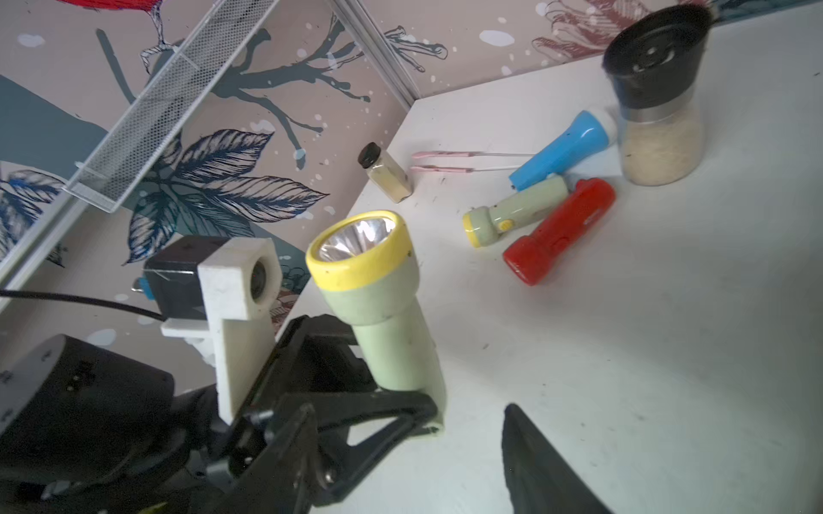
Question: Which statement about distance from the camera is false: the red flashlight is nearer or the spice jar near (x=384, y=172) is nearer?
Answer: the spice jar is nearer

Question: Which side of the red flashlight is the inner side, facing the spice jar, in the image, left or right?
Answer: left

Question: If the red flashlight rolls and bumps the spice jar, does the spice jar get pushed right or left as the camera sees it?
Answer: left

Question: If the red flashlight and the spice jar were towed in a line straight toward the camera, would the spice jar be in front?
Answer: no

